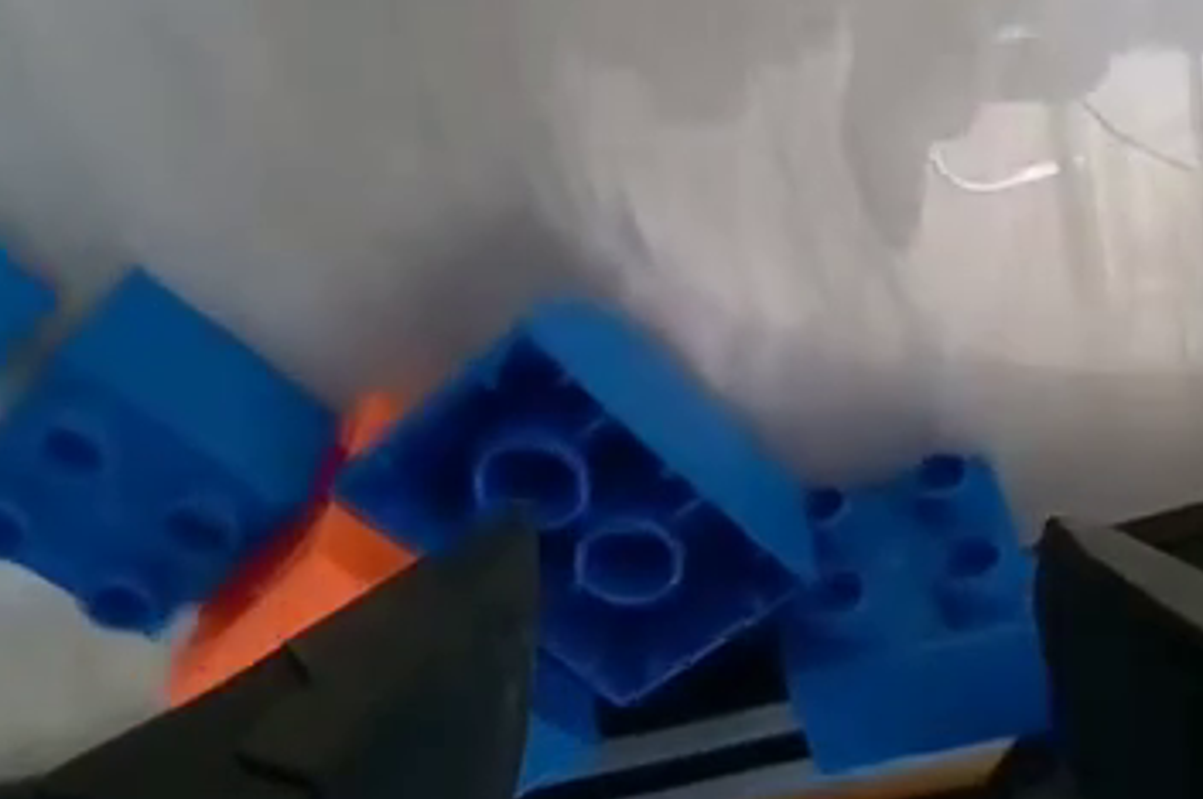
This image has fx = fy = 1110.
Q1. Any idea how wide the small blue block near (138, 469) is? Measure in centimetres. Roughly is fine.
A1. 3 centimeters.

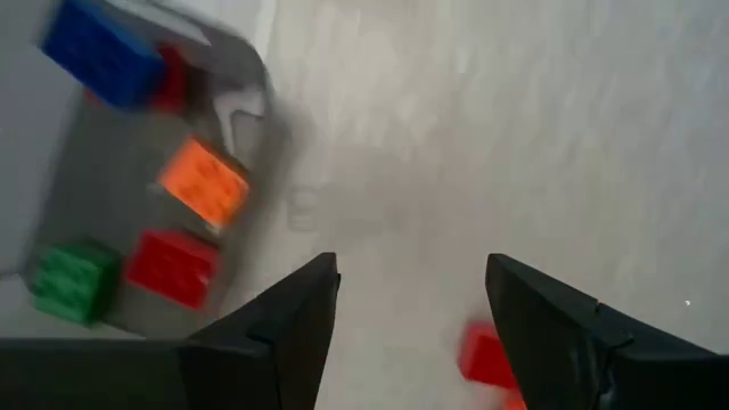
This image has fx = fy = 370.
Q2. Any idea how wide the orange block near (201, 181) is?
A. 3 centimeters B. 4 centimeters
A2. B

